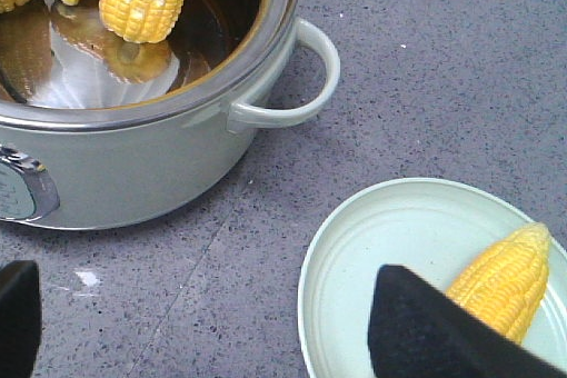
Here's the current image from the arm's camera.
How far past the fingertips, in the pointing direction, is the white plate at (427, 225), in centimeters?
about 23.6 cm
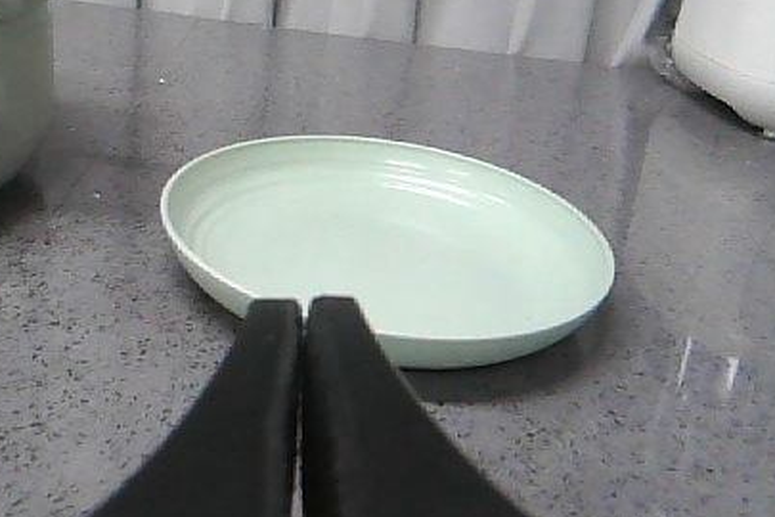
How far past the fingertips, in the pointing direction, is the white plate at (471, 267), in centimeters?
about 27.5 cm
